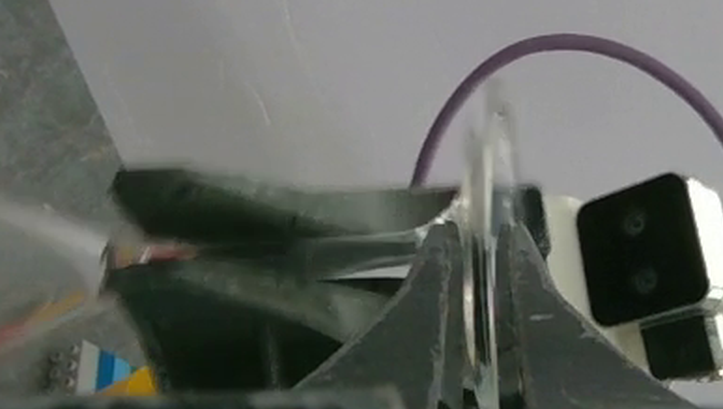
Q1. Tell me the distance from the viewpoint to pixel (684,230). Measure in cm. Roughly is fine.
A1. 23

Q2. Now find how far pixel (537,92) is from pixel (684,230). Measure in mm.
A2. 657

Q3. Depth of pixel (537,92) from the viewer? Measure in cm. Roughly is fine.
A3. 87

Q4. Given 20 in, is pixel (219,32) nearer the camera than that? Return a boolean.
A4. False

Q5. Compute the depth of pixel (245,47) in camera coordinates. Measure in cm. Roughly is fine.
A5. 98

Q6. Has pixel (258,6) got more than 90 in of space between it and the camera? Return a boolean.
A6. False

